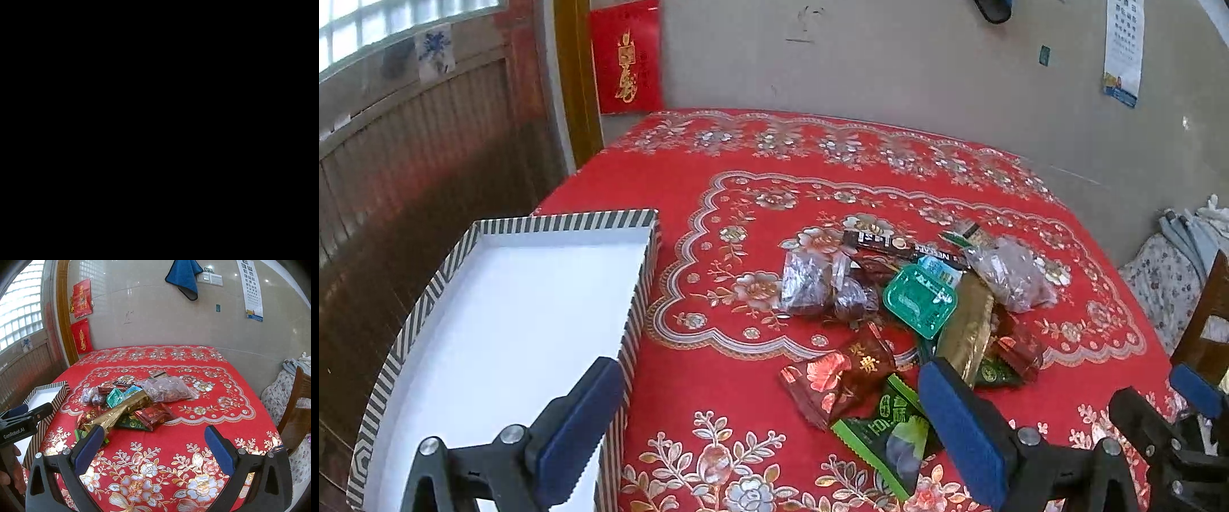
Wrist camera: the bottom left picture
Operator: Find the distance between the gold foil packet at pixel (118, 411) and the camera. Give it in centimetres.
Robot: About 22.1 cm
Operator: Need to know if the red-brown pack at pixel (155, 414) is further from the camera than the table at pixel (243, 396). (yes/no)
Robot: No
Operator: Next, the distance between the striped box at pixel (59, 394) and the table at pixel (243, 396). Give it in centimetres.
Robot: About 56.8 cm
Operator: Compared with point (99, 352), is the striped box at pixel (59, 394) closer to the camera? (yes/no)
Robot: Yes
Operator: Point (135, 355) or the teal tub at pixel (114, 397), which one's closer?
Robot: The teal tub at pixel (114, 397)
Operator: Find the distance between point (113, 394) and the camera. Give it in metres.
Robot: About 0.279 m
